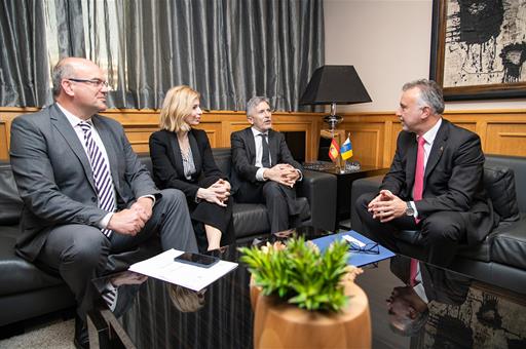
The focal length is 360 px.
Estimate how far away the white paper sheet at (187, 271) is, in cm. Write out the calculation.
Edge pixels: (128, 270), (238, 264)
Actual size ≈ 38.5 cm
Size in pixels = √((238 − 128)² + (270 − 264)²) = 110 px
Distance from the camera = focal length × actual size ÷ size in pixels = 360 × 38.5 ÷ 110 = 126.0 cm
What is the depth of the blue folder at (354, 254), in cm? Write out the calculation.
Edge pixels: (311, 240), (394, 255)
Actual size ≈ 34.1 cm
Size in pixels = √((394 − 311)² + (255 − 240)²) = 84 px
Distance from the camera = focal length × actual size ÷ size in pixels = 360 × 34.1 ÷ 84 = 146.1 cm
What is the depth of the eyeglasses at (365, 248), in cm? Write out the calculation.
Edge pixels: (350, 247), (379, 249)
Actual size ≈ 12.2 cm
Size in pixels = √((379 − 350)² + (249 − 247)²) = 29 px
Distance from the camera = focal length × actual size ÷ size in pixels = 360 × 12.2 ÷ 29 = 151.4 cm
